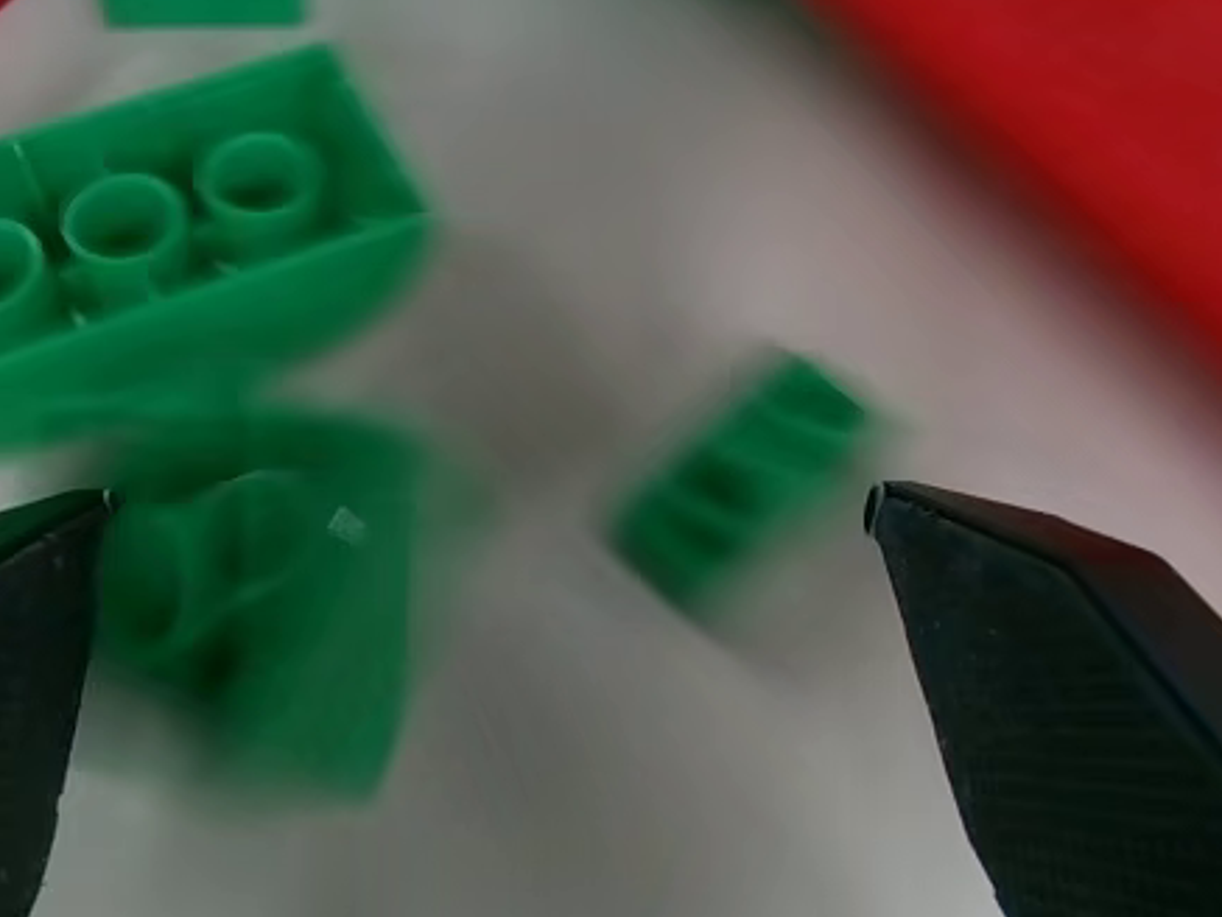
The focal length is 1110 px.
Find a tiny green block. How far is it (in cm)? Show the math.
Pixel: (781, 448)
Endpoints: (699, 436), (785, 528)
Span in pixels = sqrt((785 - 699)^2 + (528 - 436)^2) = 126 px
Actual span: about 1.4 cm
Depth = focal length * actual span / span in pixels = 1110 * 1.4 / 126 = 12.3 cm
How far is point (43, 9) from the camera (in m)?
0.171
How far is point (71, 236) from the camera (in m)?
0.114
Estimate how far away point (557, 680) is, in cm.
11.4
